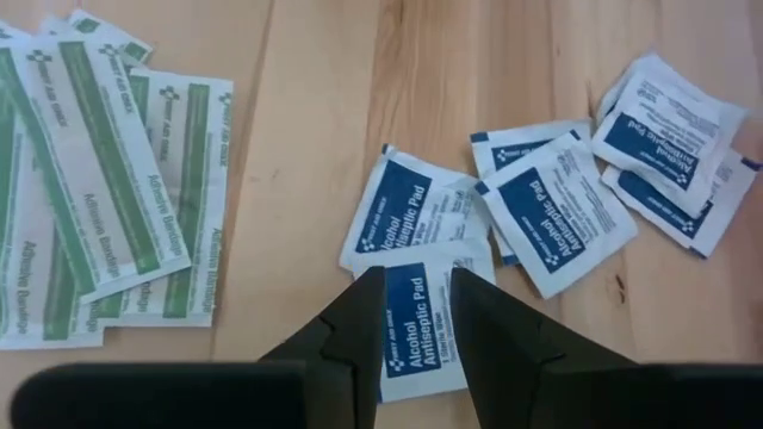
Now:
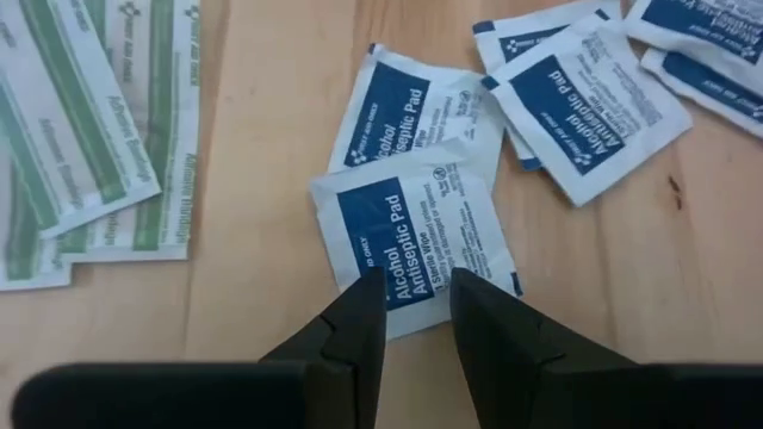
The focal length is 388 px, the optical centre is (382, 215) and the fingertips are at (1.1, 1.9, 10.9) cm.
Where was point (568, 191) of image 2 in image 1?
[538, 285]
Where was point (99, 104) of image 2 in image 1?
[140, 182]
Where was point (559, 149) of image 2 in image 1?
[534, 250]
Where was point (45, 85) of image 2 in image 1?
[92, 163]
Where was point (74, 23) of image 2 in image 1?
[120, 104]
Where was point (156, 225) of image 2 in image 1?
[185, 295]
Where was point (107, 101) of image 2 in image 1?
[147, 180]
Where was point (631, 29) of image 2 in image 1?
[596, 148]
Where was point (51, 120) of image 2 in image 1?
[95, 195]
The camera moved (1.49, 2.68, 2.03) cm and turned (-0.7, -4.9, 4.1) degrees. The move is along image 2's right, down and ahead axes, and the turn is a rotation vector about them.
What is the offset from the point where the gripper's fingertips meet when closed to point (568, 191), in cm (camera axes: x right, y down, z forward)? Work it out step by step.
In image 1: (538, 285)
Lens distortion: small
With the camera's turn undone = (538, 285) rotated by (0.7, 4.9, -4.1) degrees = (582, 270)
Shift in y = 270 - 191 = 79 px
Pixels from centre = 270 - 215 = 55 px
Depth = (focal length × move down - pixels from centre × move ahead) / shift = (388 × 2.68 - 55 × 2.03) / 79 = (1039.84 - 111.65) / 79 = 928.19 / 79 = 11.7 cm
Right of the camera = (x - centre x) × depth / focal length = (568 - 382) × 11.7 / 388 = 5.6 cm
Down from the camera = (y - centre y) × depth / focal length = (191 - 215) × 11.7 / 388 = -0.7 cm
Offset = (right, down, depth) - fingertips = (5.6, -0.7, 11.7) - (1.1, 1.9, 10.9) = (4.5, -2.6, 0.8) cm
Would closing now pinch that exact spot? no
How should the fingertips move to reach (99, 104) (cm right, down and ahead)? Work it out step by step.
In image 1: (140, 182)
Lens distortion: small
With the camera's turn undone = (140, 182) rotated by (0.7, 4.9, -4.1) degrees = (182, 194)
Shift in y = 194 - 104 = 90 px
Pixels from centre = 194 - 215 = -21 px
Depth = (focal length × move down - pixels from centre × move ahead) / shift = (388 × 2.68 - (-21) × 2.03) / 90 = (1039.84 - (-42.63)) / 90 = 1082.47 / 90 = 12.0 cm
Right of the camera ≈ -8.9 cm
Down from the camera ≈ -3.5 cm
Offset = (right, down, depth) - fingertips = (-8.9, -3.5, 12.0) - (1.1, 1.9, 10.9) = (-10.0, -5.4, 1.1) cm
Would closing now pinch that exact spot? no
